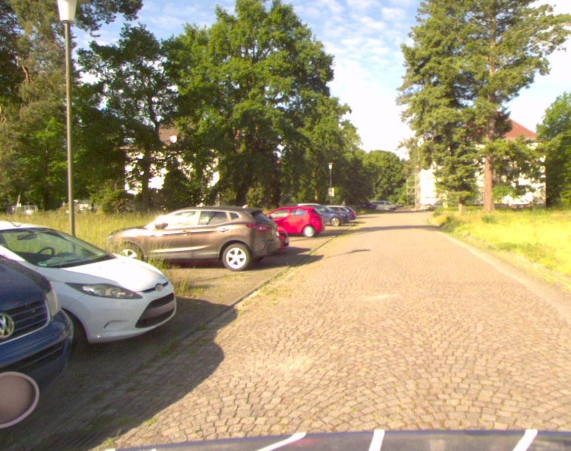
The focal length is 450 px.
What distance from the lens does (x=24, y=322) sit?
3.76 metres

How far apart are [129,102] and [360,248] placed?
112 ft

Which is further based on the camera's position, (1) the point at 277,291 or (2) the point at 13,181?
(2) the point at 13,181

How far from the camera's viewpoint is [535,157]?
37.6 metres

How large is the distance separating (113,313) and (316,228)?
53.8 feet

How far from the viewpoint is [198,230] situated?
11765 mm

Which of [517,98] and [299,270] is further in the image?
[517,98]

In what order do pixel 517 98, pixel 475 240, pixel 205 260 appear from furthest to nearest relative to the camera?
pixel 517 98, pixel 475 240, pixel 205 260

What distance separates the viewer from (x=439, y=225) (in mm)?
29956

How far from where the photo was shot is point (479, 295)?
759 centimetres

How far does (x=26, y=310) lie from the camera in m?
3.95

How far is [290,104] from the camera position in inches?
1945

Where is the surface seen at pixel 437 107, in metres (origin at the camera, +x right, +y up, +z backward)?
(14.51, 11.18, -40.13)

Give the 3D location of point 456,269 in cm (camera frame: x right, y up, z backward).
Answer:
(421, -110, -1044)

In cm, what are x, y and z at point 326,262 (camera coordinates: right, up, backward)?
(131, -108, -1319)

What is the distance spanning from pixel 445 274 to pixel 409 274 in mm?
837

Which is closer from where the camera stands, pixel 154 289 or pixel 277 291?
pixel 154 289

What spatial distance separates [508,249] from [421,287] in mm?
5717

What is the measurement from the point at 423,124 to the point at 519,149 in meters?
10.5

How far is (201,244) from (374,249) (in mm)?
6522

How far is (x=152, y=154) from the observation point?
4466 cm

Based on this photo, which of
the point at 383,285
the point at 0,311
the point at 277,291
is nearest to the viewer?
the point at 0,311

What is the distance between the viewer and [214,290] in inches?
390
